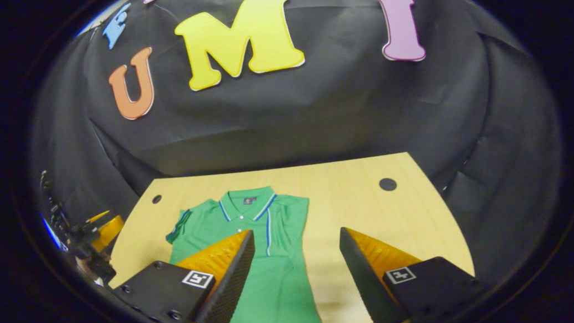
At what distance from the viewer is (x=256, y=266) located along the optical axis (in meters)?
0.326

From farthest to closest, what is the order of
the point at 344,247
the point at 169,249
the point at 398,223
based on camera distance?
the point at 169,249 > the point at 398,223 > the point at 344,247

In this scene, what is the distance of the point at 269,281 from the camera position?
0.951 feet

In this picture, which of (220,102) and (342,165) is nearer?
(220,102)

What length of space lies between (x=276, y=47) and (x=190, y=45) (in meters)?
0.273

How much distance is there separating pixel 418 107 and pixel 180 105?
0.775m

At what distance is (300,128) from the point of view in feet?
1.734

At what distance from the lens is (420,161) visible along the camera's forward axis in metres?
0.569

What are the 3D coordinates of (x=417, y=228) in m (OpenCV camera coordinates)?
(0.303, 0.180, 0.308)

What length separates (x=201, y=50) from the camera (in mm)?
382

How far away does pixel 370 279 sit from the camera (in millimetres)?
69

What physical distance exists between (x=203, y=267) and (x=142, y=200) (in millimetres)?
800

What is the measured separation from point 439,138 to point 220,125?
785 mm

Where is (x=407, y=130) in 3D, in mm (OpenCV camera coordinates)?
(408, -118, 498)

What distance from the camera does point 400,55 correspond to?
33.7cm

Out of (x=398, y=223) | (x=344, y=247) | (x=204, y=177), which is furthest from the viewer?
(x=204, y=177)

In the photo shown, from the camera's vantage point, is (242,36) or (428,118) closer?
(242,36)

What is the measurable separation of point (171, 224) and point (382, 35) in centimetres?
90.0

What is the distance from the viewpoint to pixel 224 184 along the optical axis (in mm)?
603

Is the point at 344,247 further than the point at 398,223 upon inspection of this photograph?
No

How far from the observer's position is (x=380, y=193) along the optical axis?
1.430ft

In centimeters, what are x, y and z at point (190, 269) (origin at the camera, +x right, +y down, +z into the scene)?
(-5.3, 6.7, 6.9)

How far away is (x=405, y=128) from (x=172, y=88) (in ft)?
2.588
